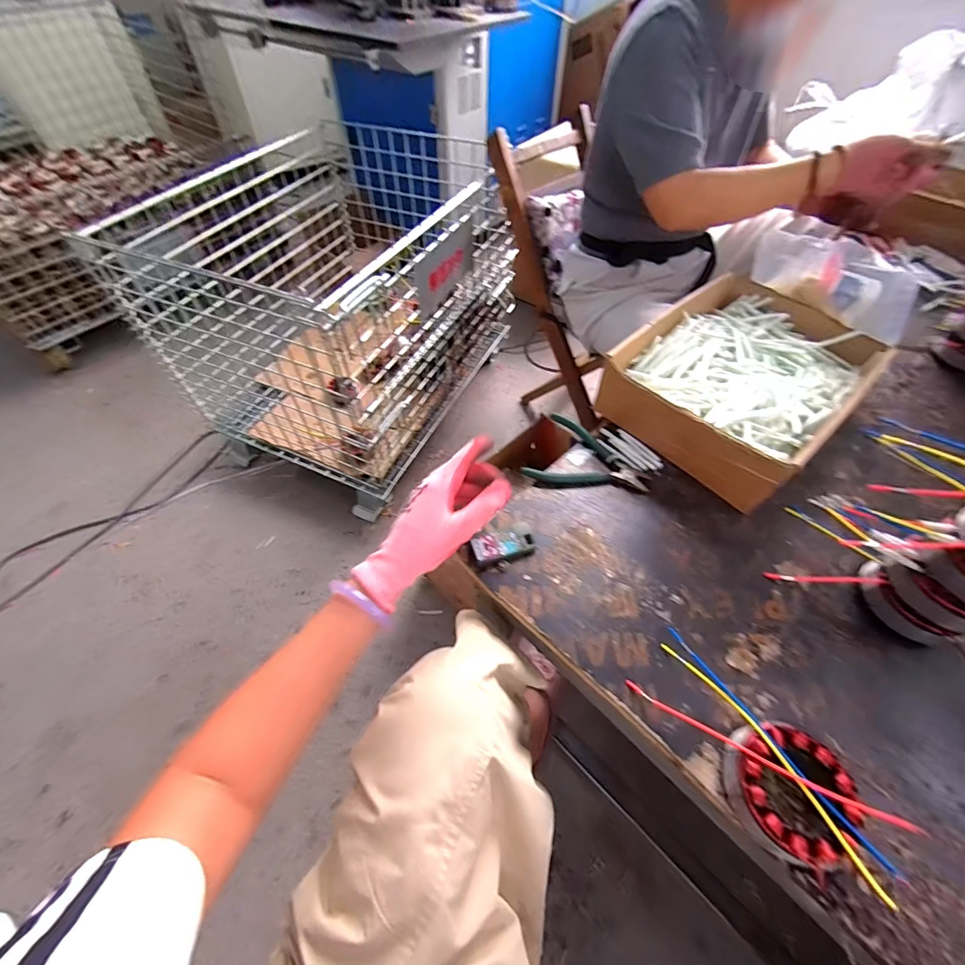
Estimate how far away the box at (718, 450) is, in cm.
57.8
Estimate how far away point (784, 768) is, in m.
0.323
